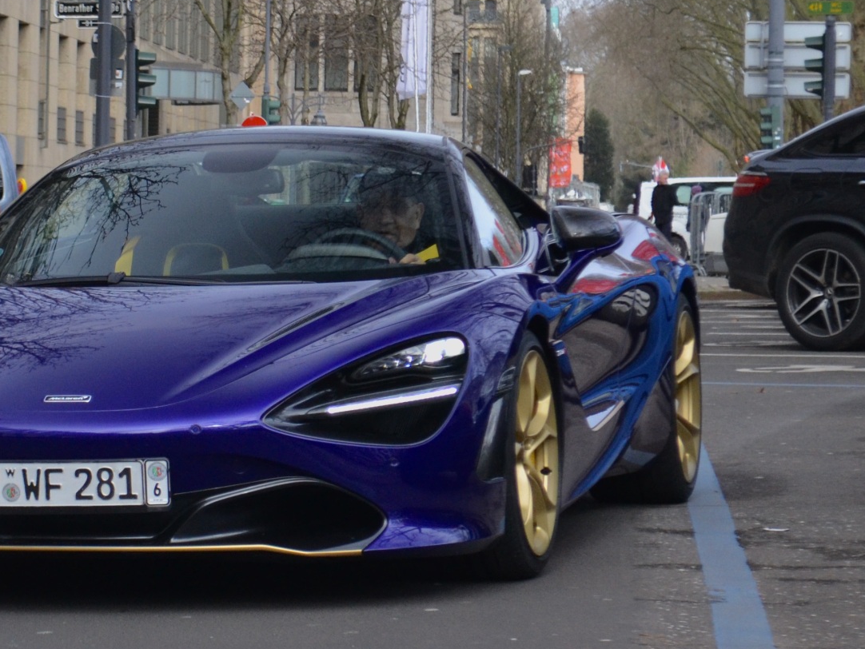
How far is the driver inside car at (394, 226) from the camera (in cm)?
768.0
